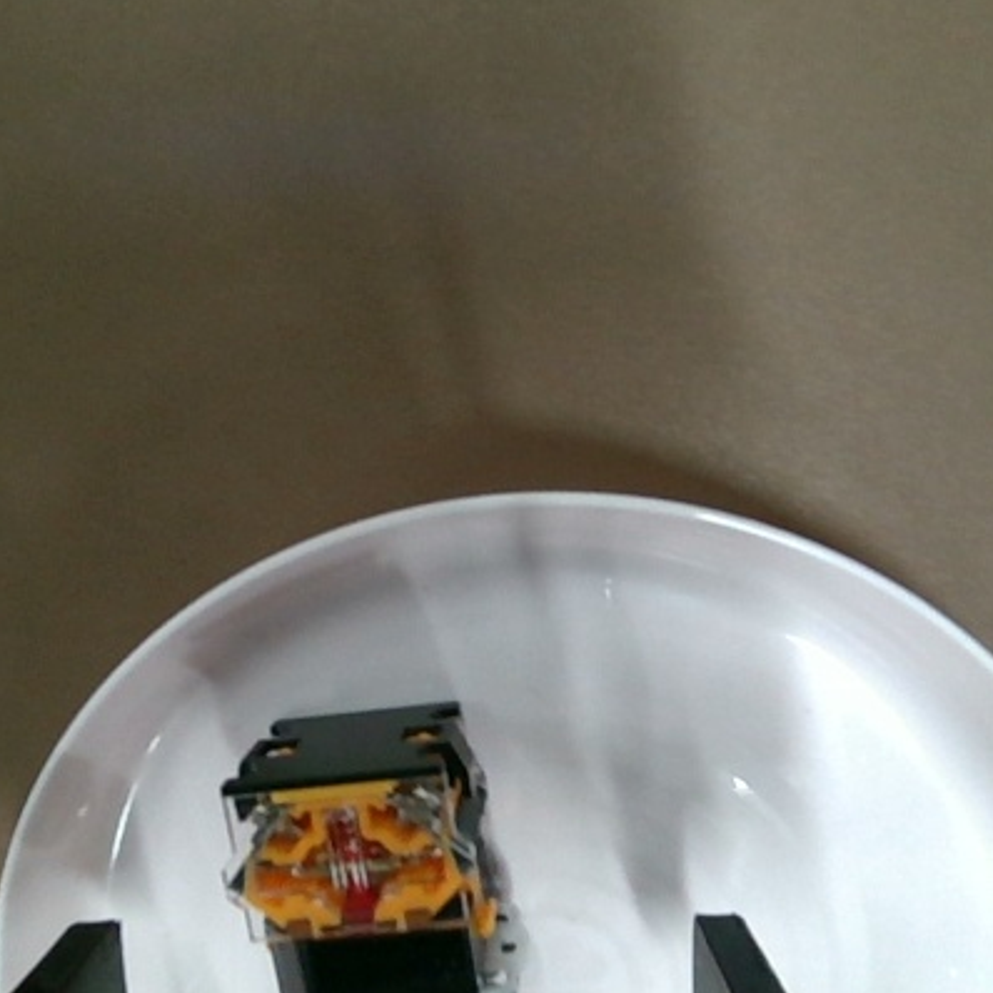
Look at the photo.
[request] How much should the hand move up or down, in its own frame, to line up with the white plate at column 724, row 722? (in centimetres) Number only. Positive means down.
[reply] -3.8
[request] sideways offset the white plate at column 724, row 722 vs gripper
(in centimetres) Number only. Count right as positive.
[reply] +5.1
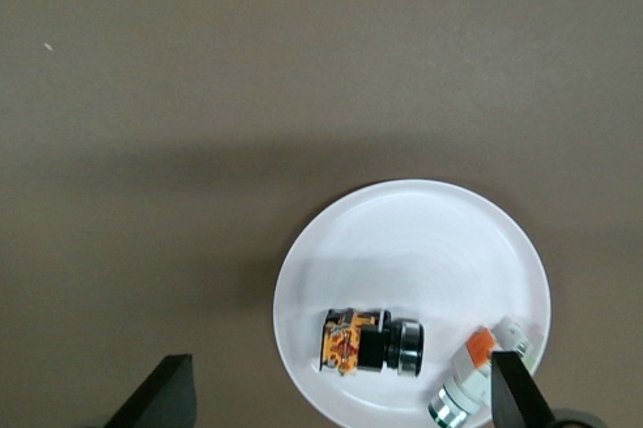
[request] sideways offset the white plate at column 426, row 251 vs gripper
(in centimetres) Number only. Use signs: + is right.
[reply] +4.8
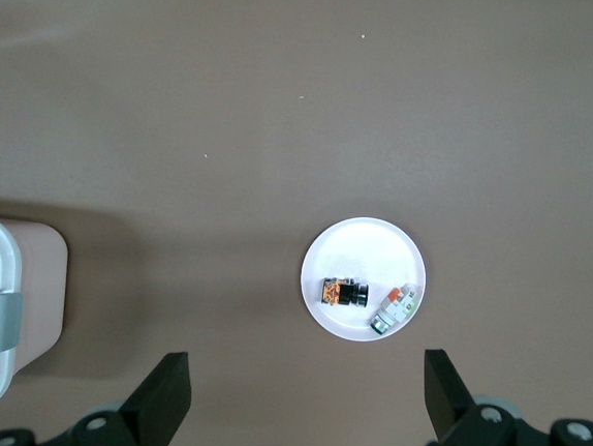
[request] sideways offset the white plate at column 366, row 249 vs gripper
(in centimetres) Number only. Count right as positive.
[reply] +6.5
